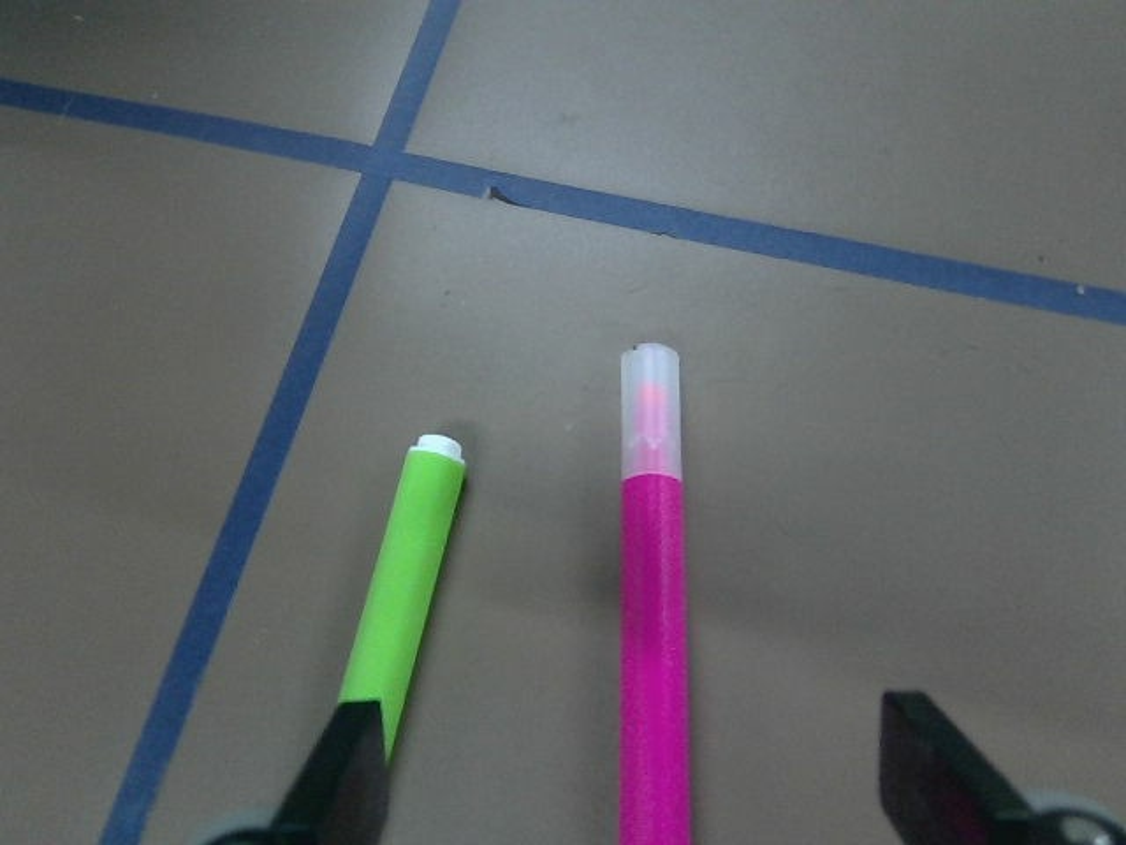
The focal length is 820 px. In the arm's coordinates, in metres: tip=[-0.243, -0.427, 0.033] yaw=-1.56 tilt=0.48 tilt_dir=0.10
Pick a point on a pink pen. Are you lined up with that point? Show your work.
Pink pen: pixel (655, 810)
Going straight down, the gripper lands at: (626, 720)
Gap right in the image ~ 0.005 m
Gap up in the image ~ -0.019 m
Image right, in the arm's axes = (cos(yaw), sin(yaw)) = (cos(-1.56), sin(-1.56)) = (0.011, -1.000)
Image up, in the arm's axes = (-sin(yaw), cos(yaw)) = (1.000, 0.011)
Move = gap right * image right + gap up * image up = 0.005 * (0.011, -1.000) + (-0.019) * (1.000, 0.011) = (-0.019, -0.005) m
Target = tip + move = (-0.243, -0.427) + (-0.019, -0.005) = (-0.262, -0.432) m
Length of the move = sqrt((-0.019)**2 + (-0.005)**2) = 0.01965 m
Lined up (within 0.02 m)? 0.01965 < 0.02, so yes
